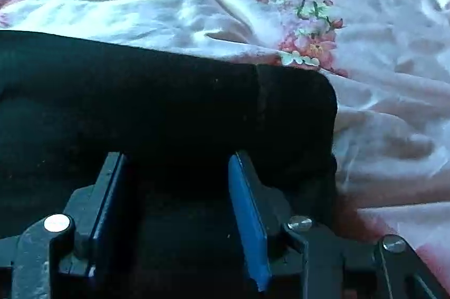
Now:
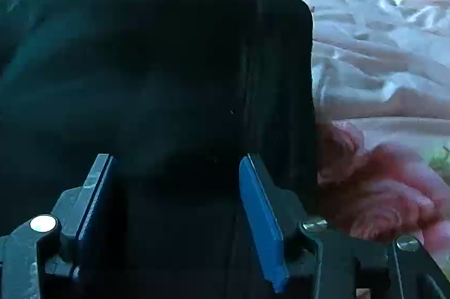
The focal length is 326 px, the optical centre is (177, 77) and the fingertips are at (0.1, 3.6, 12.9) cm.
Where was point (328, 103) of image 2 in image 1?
[361, 187]
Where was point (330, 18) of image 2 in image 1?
[364, 37]
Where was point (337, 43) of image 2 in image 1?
[375, 81]
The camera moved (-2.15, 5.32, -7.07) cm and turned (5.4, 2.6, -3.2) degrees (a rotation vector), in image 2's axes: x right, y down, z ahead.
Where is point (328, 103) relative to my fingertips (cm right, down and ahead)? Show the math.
Match in image 1: (361, 187)
Lens distortion: too large to triangulate
Estimated depth ≈ 20.3 cm
Right of the camera ≈ 10.2 cm
Down from the camera ≈ 1.8 cm
From the fingertips = (right, down, depth) - fingertips = (10.2, 1.8, 20.3) - (0.1, 3.6, 12.9) = (10.1, -1.8, 7.4) cm
Would closing now pinch that exact spot? no
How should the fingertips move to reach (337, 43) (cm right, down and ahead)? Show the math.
Match in image 1: (375, 81)
Lens distortion: noticeable, but triangulation still works here
With the camera's turn undone = (375, 81) rotated by (-5.4, -2.6, 3.2) degrees = (355, 122)
Disparity in y = 122 - 43 = 79 px
Pixels from centre = 122 - 77 = 45 px
Depth = (focal length × move down - pixels from centre × move ahead) / disparity = (326 × 5.32 - 45 × (-7.07)) / 79 = (1734.32 - (-318.15)) / 79 = 2052.47 / 79 = 26.0 cm
Right of the camera ≈ 14.1 cm
Down from the camera ≈ -2.9 cm
From the fingertips = (right, down, depth) - fingertips = (14.1, -2.9, 26.0) - (0.1, 3.6, 12.9) = (14.0, -6.5, 13.1) cm
Would closing now pinch that exact spot? no
